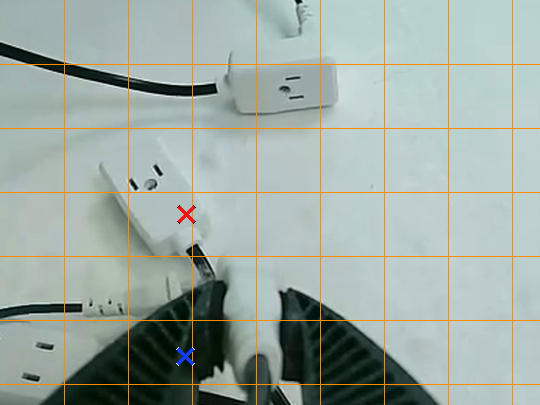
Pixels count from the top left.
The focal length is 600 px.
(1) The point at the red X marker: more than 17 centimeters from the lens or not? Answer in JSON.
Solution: {"estimate": true}
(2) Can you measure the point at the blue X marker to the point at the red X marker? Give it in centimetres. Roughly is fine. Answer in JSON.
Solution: {"estimate_cm": 14}
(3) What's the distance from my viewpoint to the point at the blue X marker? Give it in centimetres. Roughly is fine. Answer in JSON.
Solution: {"estimate_cm": 11}
